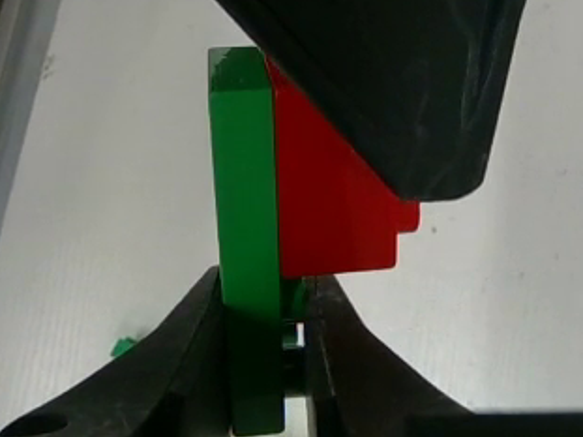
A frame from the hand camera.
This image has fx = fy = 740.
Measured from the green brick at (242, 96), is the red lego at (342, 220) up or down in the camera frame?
down

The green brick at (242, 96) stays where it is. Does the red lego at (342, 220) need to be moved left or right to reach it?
left

